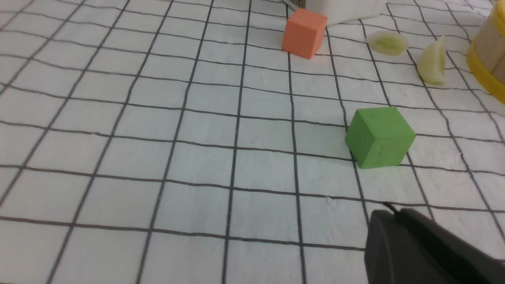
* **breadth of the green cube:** 5.7 cm
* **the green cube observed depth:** 27.3 cm
